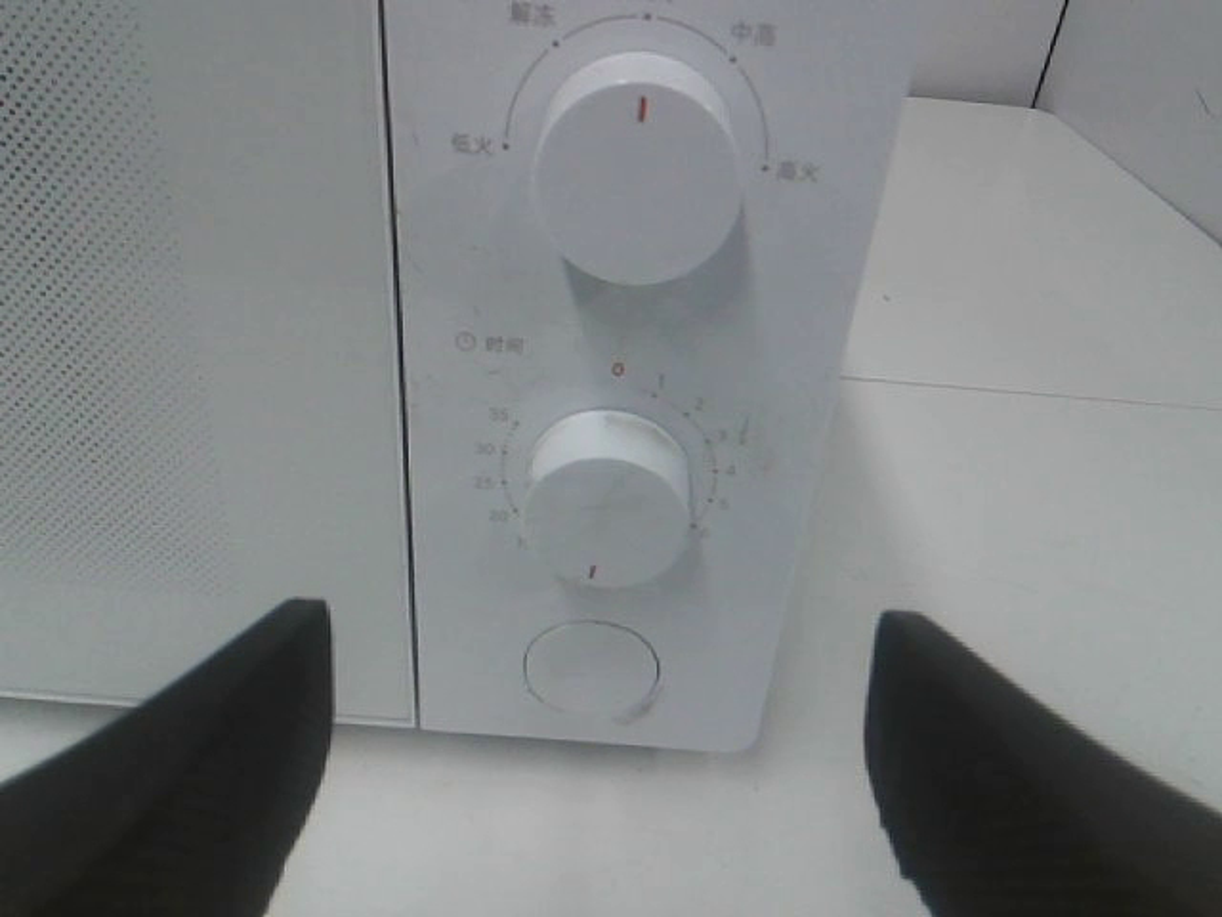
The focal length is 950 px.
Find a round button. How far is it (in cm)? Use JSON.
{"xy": [589, 669], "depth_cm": 24.9}
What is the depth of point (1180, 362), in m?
0.524
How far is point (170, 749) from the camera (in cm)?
7.9
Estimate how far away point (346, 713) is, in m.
0.261
